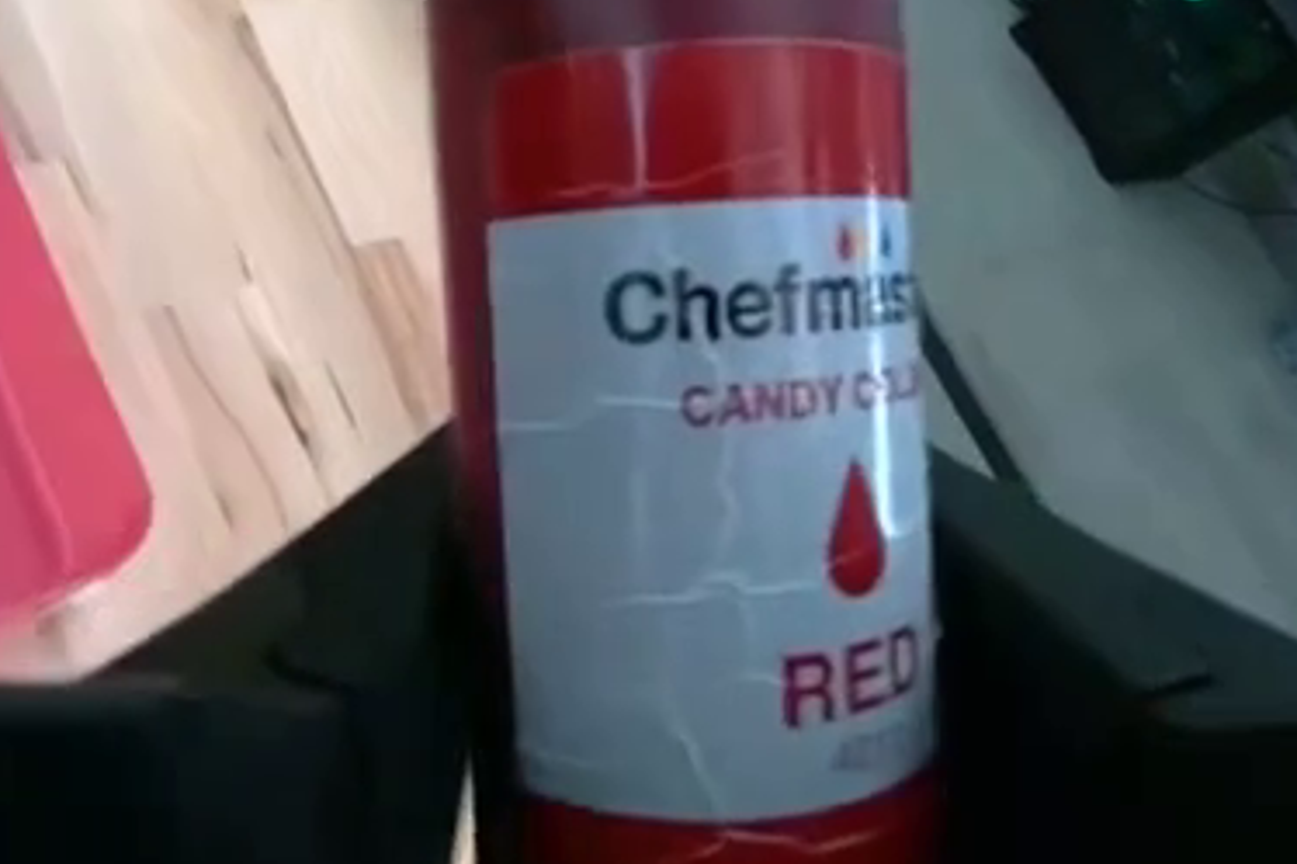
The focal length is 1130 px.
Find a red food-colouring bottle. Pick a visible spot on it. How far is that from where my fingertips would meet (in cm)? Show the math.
Where the fingertips would meet: at (679, 467), depth ≈ 10.9 cm
Red food-colouring bottle: at (671, 50), depth ≈ 7.0 cm
Forward = object depth − fingertip depth = 7.0 − 10.9 = -3.9 cm
Right of the fingertips ≈ -0.4 cm
Down from the fingertips ≈ -3.3 cm
Total distance = √(forward² + right² + down²) = √((-3.9)² + (-0.4)² + (-3.3)²) = 5.1 cm
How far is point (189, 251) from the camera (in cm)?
41.2
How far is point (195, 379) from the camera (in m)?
0.391
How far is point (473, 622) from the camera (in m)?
0.080
